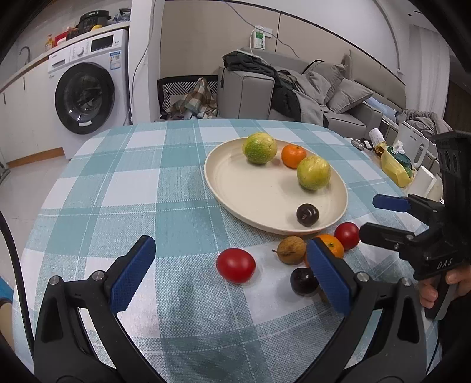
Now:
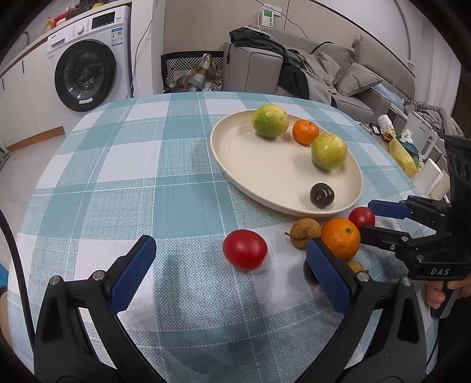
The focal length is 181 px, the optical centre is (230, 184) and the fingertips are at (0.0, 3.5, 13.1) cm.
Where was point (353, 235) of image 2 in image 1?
[336, 249]
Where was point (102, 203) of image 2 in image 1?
[107, 226]
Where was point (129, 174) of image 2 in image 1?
[131, 199]
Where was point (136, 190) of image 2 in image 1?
[138, 214]
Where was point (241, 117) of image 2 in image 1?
[233, 145]
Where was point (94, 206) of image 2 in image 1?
[100, 228]
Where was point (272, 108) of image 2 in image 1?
[260, 136]
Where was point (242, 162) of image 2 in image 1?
[233, 188]
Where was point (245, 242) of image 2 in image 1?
[236, 258]
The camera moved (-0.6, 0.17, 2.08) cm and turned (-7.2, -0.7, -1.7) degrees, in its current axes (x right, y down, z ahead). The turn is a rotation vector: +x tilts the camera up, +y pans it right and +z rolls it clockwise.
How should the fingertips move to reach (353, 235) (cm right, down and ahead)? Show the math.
In image 1: (336, 249)
Lens distortion: too large to triangulate
Depth ≈ 11.7 cm
Right of the camera ≈ 10.0 cm
Down from the camera ≈ 4.1 cm
Offset = (right, down, depth) - fingertips = (10.0, 4.1, 11.7) - (0.0, 3.5, 13.1) = (10.0, 0.6, -1.4) cm
Would the fingertips close on that exact spot? no
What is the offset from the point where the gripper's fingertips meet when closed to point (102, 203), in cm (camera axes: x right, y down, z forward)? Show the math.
In image 1: (107, 226)
Lens distortion: too large to triangulate
Depth ≈ 15.0 cm
Right of the camera ≈ -13.0 cm
Down from the camera ≈ 1.9 cm
Offset = (right, down, depth) - fingertips = (-13.0, 1.9, 15.0) - (0.0, 3.5, 13.1) = (-13.0, -1.6, 1.9) cm
Would the fingertips close on that exact spot? no
